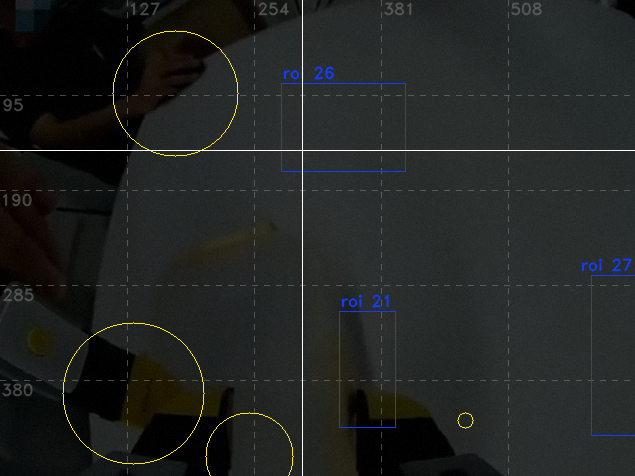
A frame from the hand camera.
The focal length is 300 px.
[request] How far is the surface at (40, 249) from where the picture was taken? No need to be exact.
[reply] 7cm.
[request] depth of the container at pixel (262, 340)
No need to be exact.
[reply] 20cm.
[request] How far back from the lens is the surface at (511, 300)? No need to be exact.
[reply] 16cm.
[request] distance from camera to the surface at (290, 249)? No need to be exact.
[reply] 22cm.
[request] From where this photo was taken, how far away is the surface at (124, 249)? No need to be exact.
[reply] 30cm.
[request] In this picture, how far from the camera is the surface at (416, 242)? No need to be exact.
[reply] 20cm.
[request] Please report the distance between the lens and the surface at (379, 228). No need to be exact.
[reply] 21cm.
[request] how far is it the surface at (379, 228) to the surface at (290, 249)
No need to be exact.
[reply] 7cm.
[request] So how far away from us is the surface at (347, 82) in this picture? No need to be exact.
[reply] 29cm.
